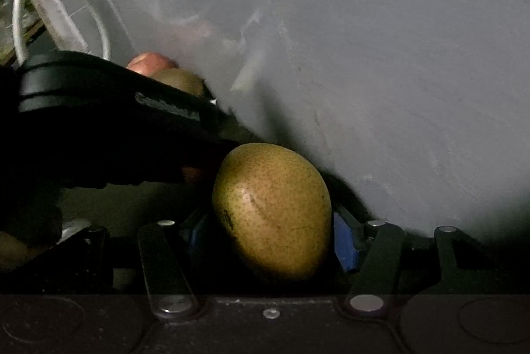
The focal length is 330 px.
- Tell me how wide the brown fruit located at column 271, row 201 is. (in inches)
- 1.8 in
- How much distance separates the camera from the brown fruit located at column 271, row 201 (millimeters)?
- 116 mm
